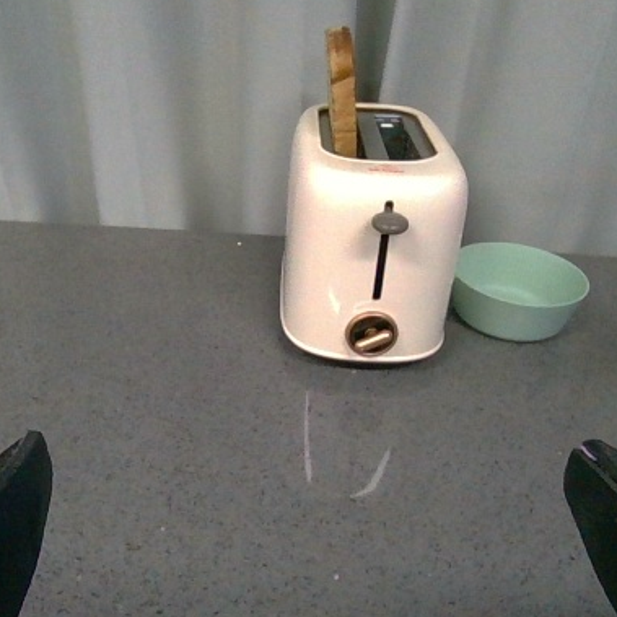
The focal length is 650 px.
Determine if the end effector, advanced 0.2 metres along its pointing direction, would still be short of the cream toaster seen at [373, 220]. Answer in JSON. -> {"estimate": true}
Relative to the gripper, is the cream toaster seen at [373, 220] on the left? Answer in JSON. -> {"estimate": false}
